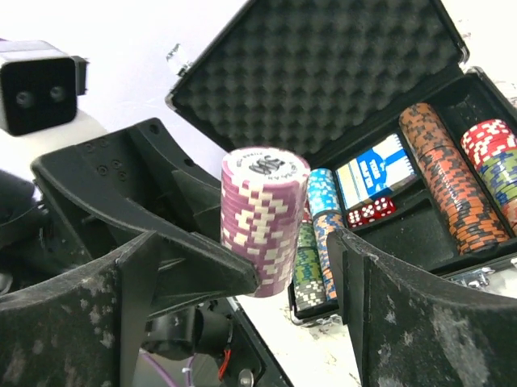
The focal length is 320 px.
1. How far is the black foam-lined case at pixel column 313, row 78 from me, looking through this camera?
37.9 cm
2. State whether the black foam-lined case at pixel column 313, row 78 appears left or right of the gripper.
right
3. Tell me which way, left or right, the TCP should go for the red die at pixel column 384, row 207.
right
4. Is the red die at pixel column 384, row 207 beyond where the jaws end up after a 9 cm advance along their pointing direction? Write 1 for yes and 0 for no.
1
